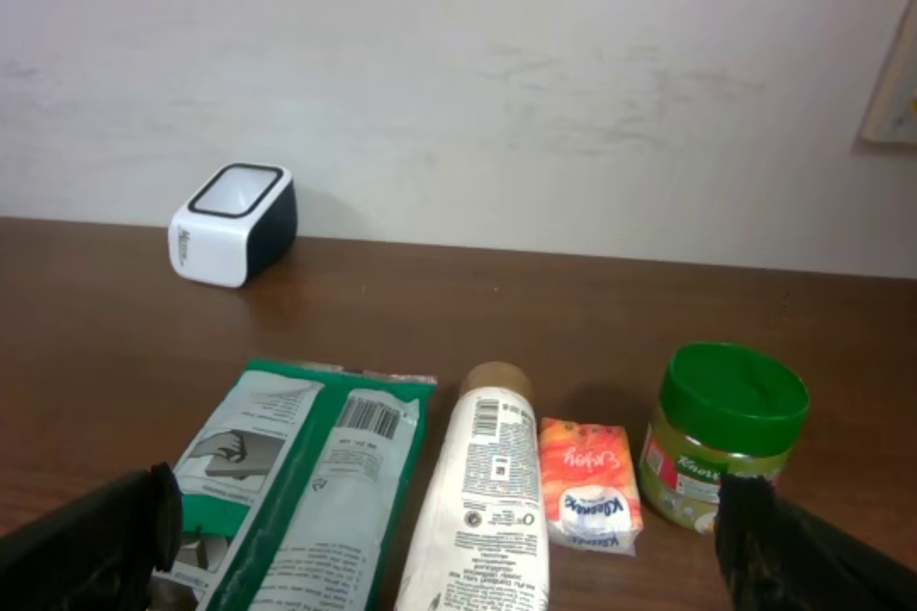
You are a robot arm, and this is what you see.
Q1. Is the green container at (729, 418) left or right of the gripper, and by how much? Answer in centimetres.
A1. right 13.7 cm

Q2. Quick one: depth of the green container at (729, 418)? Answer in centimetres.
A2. approx. 25.7 cm

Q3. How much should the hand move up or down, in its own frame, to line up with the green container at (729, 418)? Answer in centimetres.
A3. down 8.5 cm

